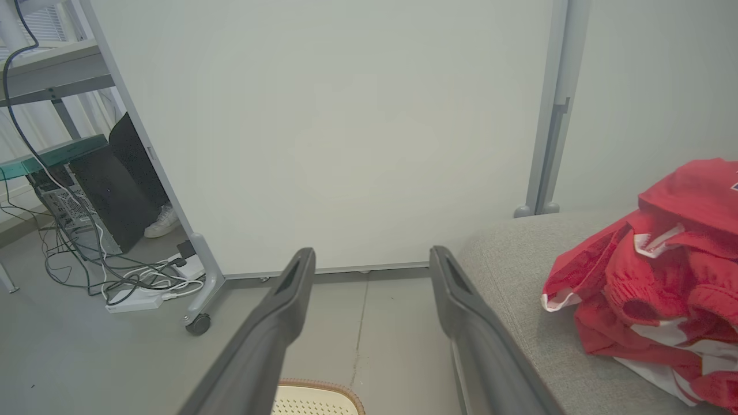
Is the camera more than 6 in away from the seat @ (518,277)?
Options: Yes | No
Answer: Yes
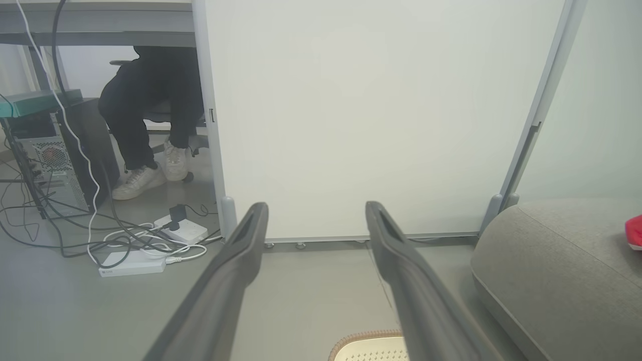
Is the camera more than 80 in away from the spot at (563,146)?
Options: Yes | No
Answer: No
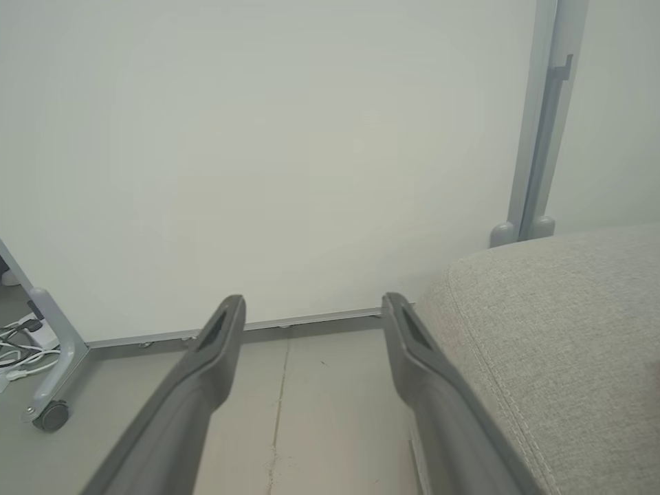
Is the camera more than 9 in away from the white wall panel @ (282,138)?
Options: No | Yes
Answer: Yes
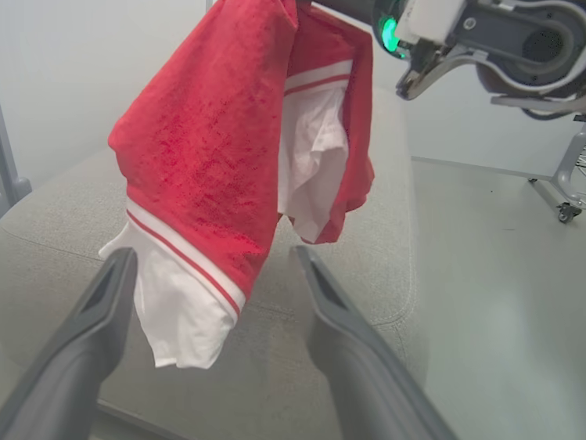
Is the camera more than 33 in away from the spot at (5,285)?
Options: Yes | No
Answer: No
